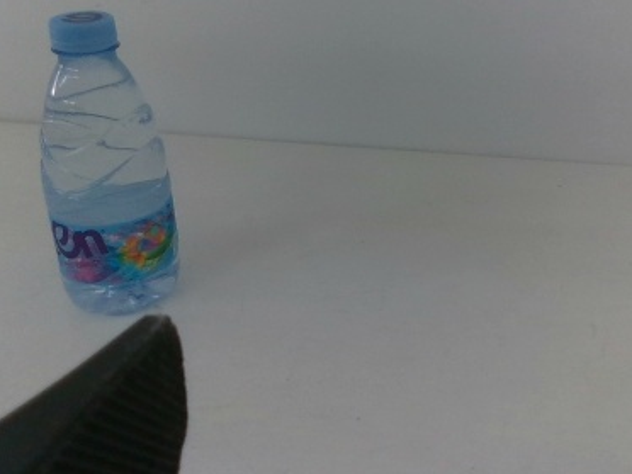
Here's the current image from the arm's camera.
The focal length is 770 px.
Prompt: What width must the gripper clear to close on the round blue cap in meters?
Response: I'd put it at 0.021 m.

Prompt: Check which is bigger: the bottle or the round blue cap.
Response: The bottle is bigger in reality.

